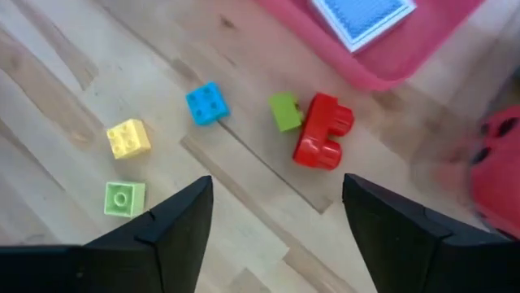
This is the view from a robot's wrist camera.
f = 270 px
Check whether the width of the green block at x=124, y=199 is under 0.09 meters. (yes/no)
Yes
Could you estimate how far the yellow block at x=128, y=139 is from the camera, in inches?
10 inches
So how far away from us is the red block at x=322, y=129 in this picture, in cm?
22 centimeters
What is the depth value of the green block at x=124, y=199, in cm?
26 centimeters
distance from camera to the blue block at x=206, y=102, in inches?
10 inches
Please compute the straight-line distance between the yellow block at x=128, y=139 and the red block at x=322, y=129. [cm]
19 centimeters
